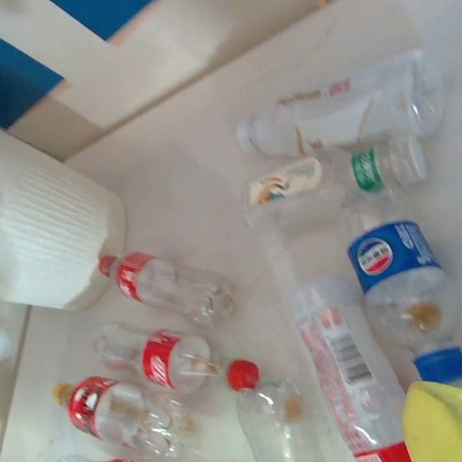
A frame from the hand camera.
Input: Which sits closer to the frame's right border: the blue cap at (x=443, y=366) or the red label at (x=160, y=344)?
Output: the blue cap
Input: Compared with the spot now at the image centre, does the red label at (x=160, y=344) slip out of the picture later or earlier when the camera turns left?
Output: later
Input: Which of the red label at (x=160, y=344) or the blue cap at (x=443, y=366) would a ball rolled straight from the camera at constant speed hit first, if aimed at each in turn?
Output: the blue cap
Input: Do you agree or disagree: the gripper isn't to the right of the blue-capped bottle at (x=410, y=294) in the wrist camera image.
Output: agree
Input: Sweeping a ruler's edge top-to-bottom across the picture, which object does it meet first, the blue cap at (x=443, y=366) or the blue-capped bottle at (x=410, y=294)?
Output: the blue-capped bottle
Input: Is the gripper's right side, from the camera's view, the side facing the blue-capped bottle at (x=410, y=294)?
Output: yes
